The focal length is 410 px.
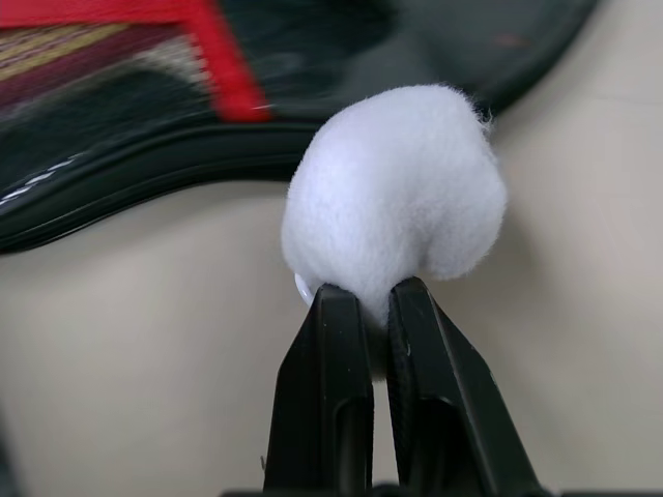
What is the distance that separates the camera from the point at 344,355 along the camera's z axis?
65 millimetres

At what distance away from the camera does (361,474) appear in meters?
0.064

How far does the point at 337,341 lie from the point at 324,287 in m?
0.016

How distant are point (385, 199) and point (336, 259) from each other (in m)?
0.015

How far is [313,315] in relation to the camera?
0.243 ft

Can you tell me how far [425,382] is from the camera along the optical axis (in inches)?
2.42

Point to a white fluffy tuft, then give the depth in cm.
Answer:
(399,218), 7.8 cm

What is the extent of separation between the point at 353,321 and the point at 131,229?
0.105 meters

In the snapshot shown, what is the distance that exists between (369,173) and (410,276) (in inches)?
0.88

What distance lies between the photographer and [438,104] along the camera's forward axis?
0.085 metres

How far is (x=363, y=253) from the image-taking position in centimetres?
7.7

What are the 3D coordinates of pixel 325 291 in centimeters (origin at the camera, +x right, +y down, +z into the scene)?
(0.0, 0.8, 7.8)

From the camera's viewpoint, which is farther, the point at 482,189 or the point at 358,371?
the point at 482,189

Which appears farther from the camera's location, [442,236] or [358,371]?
[442,236]

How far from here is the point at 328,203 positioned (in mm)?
79

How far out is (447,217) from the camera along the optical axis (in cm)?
8.3

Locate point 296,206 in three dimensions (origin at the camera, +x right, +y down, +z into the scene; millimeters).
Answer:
(-6, -9, 85)
